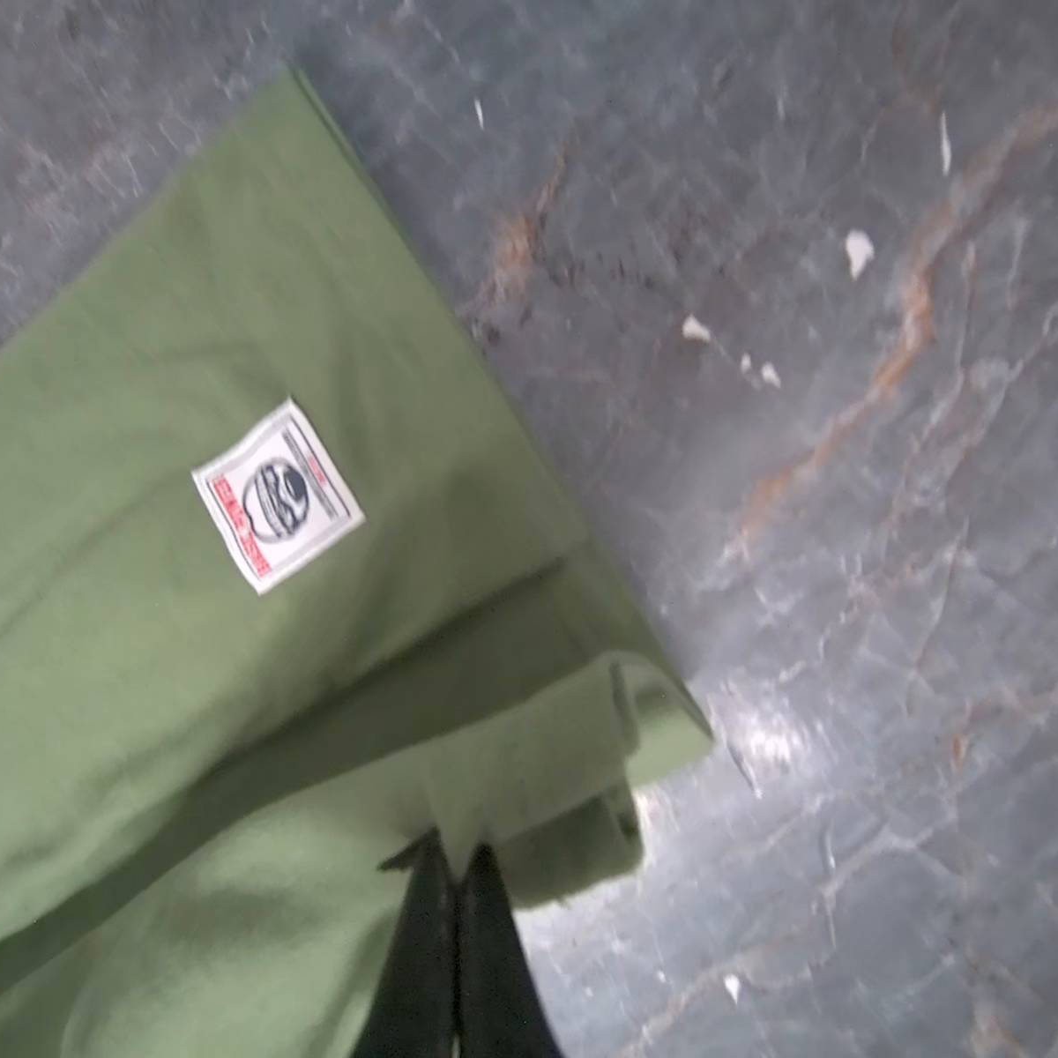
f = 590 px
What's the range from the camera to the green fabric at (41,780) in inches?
7.3
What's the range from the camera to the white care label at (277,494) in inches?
7.2
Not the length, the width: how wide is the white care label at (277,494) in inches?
1.6
